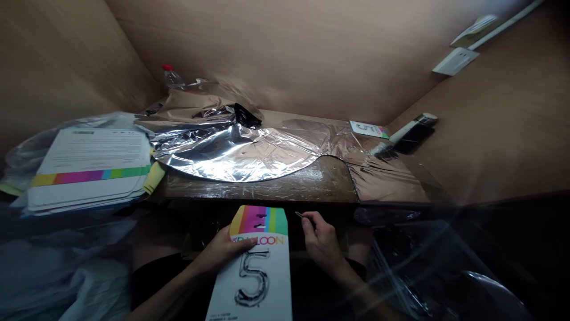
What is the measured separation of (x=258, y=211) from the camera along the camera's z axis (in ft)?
1.205

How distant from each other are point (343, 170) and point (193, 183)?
0.468 m

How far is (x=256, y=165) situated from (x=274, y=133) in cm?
21.5

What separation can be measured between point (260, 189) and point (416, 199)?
523 mm

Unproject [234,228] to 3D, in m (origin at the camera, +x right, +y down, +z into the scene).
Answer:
(-0.125, 0.213, 0.325)

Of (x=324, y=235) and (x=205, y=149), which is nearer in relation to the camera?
(x=324, y=235)

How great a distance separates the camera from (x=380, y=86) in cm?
62.5

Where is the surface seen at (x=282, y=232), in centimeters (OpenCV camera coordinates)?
(-1.4, 23.7, 34.3)

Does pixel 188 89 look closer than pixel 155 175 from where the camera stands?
No

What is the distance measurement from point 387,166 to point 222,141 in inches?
24.81

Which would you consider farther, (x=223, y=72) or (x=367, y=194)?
(x=223, y=72)

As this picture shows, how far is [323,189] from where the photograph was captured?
432 millimetres

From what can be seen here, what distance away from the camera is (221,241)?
287 mm

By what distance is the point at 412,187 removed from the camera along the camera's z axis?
0.515 metres

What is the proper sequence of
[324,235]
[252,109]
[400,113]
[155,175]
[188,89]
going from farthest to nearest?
[400,113] > [252,109] > [188,89] > [155,175] > [324,235]

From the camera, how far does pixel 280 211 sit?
0.388m

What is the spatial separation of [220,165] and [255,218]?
0.736ft

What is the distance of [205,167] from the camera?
404 millimetres

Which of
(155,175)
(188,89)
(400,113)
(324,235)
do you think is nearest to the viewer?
(324,235)

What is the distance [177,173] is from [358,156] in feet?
2.038

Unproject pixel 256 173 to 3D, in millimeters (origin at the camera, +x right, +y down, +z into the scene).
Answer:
(-95, 57, 424)

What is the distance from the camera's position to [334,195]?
1.393ft

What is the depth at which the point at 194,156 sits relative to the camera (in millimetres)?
410
